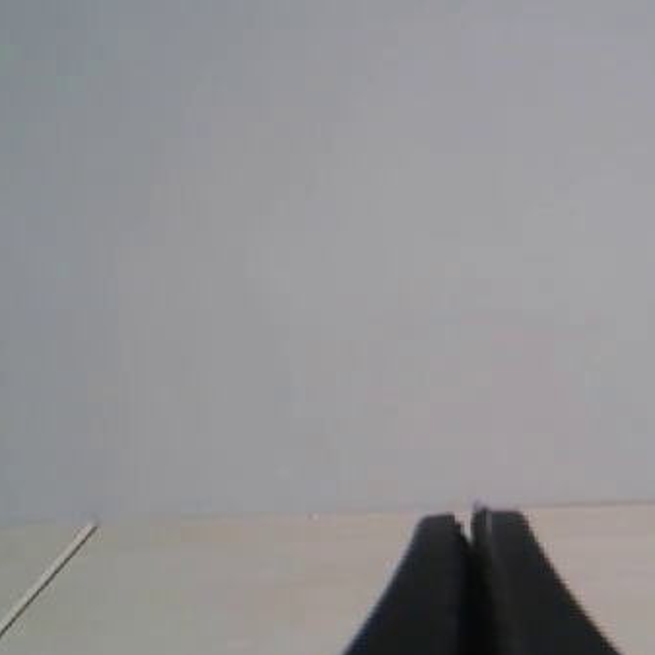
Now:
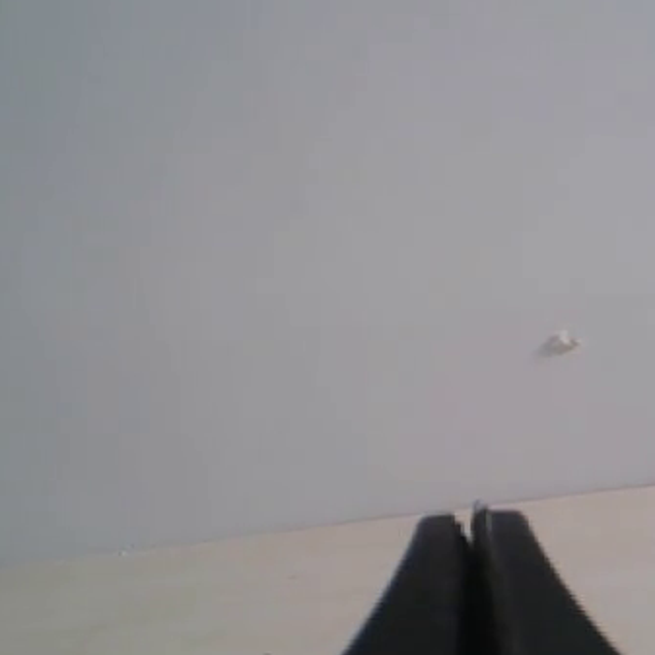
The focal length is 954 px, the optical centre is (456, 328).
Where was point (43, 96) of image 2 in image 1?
[264, 79]
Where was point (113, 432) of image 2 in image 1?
[307, 401]
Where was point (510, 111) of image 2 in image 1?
out of view
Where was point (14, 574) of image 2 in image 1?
[211, 527]
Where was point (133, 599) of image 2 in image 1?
[317, 562]
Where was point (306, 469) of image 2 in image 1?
[484, 452]
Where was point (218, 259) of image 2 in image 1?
[414, 241]
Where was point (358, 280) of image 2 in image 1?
[548, 268]
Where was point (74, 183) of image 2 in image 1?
[287, 163]
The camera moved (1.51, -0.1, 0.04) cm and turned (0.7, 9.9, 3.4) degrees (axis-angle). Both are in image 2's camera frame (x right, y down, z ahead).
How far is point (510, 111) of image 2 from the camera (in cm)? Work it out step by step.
Match in image 1: out of view, so can't triangulate
Depth by eye: about 63.7 cm
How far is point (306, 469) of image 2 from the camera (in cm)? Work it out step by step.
Match in image 1: (484, 452)
Lens distortion: small
Without the rotation = (484, 452) rotated by (-0.7, -9.9, -3.4) degrees = (326, 468)
Disparity in x = 326 - 306 = 20 px
Pixels from centre = 326 - 456 = -130 px
Depth = (focal length * move right - pixels from centre * move ahead) / disparity = (954 * 1.51 - (-130) * 0.04) / 20 = (1440.54 - (-5.2)) / 20 = 1445.74 / 20 = 72.3 cm
